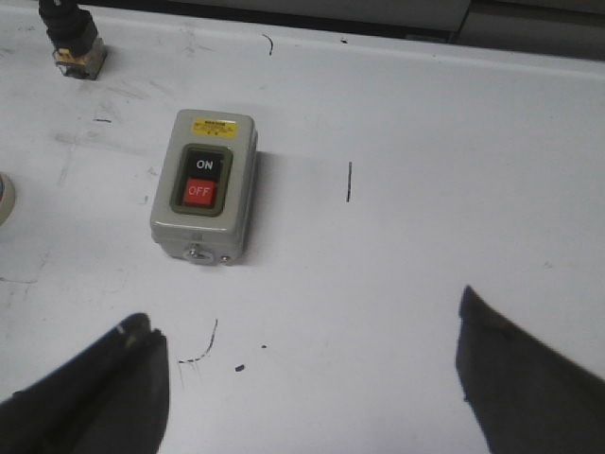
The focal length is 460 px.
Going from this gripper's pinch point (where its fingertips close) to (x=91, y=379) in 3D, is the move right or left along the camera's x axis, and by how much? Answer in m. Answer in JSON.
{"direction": "left", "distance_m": 0.040}

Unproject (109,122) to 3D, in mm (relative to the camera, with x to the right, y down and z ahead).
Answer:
(-156, -77, 384)

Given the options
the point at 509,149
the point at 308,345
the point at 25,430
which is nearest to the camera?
the point at 25,430

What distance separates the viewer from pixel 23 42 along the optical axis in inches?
16.48

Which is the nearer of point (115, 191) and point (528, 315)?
point (528, 315)

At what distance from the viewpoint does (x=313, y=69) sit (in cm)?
42.3

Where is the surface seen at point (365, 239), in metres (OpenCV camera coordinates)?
(0.049, 0.018, 0.347)

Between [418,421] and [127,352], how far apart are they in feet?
0.799

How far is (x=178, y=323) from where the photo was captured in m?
0.311

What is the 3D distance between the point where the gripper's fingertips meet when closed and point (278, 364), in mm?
196

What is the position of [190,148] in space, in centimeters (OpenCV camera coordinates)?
(-7.3, -4.5, 31.1)

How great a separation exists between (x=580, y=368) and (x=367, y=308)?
24.1 centimetres

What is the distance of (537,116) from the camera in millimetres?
411

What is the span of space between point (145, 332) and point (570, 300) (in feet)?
1.062

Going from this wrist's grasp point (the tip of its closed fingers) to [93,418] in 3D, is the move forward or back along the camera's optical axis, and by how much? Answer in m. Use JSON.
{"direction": "back", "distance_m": 0.033}

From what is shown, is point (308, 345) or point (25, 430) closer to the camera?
point (25, 430)

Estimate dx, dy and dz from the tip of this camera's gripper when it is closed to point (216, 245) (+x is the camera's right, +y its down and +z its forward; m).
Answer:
(-0.057, -0.013, 0.187)

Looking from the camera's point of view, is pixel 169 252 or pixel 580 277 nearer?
pixel 169 252

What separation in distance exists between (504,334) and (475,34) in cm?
42.1

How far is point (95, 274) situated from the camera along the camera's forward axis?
1.061 ft

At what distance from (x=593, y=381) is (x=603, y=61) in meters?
0.480

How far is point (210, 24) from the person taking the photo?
1.447 ft

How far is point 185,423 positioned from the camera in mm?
283

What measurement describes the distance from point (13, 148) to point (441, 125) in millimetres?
348

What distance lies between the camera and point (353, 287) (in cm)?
32.9

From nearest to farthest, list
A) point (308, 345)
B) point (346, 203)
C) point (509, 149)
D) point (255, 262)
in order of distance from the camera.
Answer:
point (308, 345) → point (255, 262) → point (346, 203) → point (509, 149)

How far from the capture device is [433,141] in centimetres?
39.3
